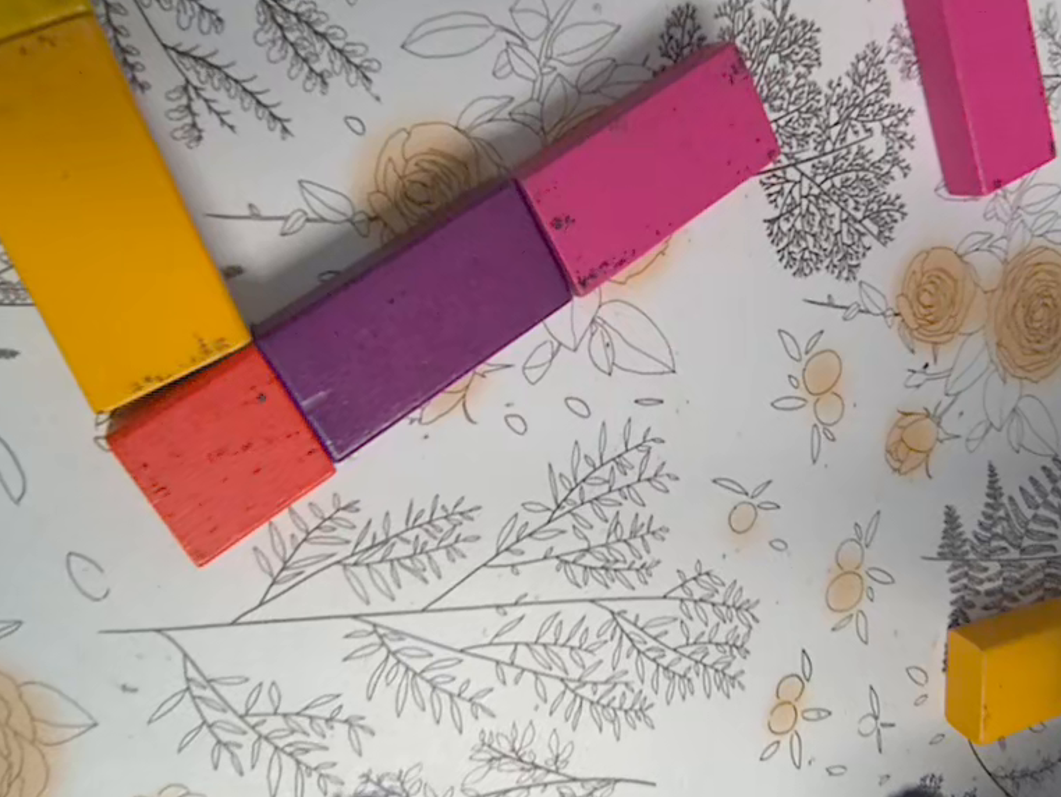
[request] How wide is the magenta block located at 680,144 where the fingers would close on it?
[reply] 0.029 metres
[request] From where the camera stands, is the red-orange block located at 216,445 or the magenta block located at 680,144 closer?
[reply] The red-orange block
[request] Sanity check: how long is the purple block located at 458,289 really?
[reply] 0.059 metres
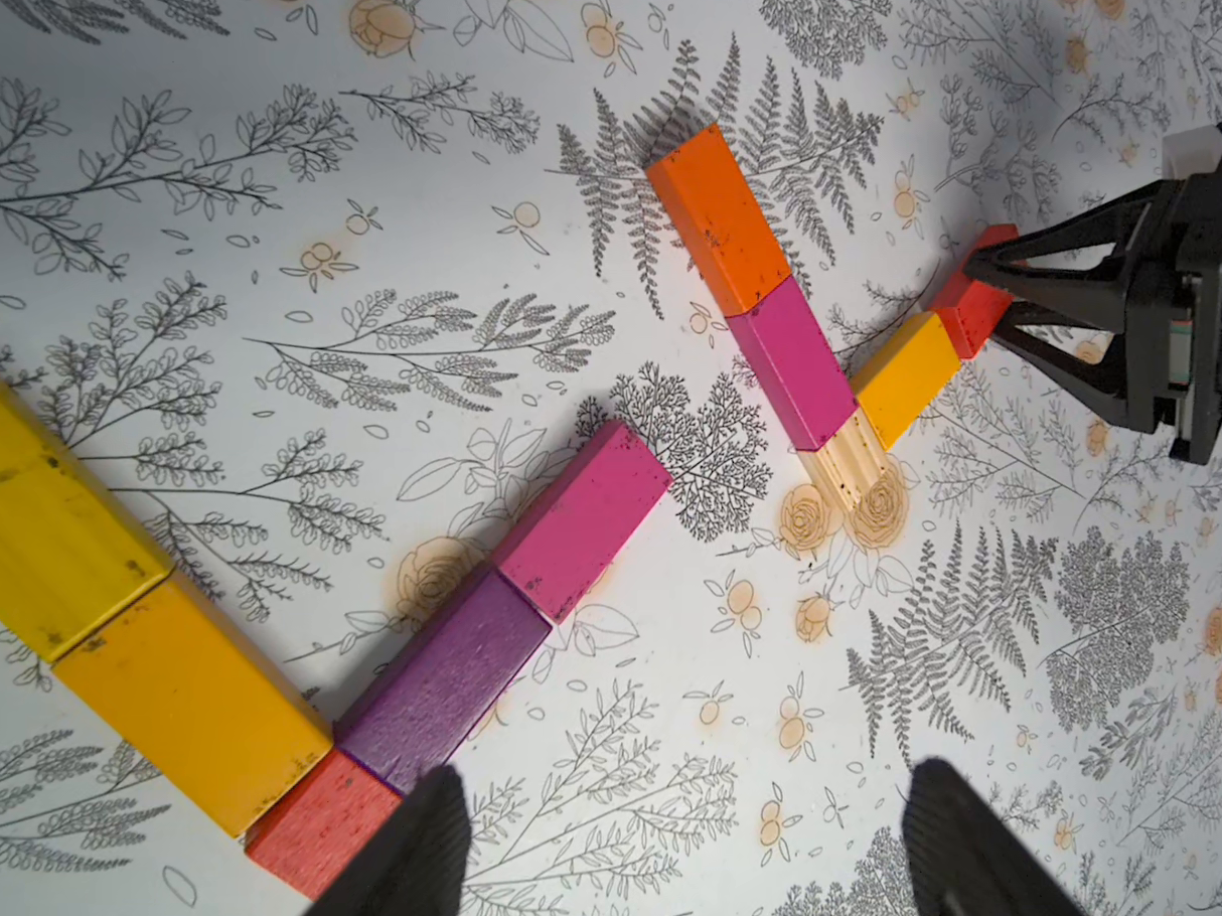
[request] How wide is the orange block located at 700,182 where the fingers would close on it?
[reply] 0.031 metres
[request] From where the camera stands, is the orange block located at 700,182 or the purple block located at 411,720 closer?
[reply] The purple block
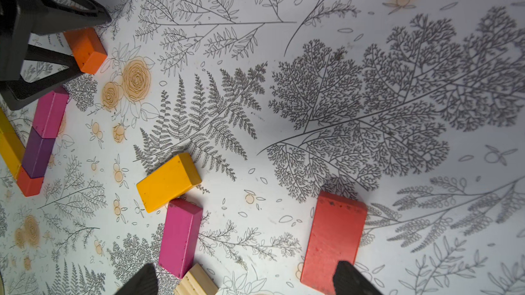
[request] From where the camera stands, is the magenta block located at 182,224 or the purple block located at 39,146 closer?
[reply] The magenta block
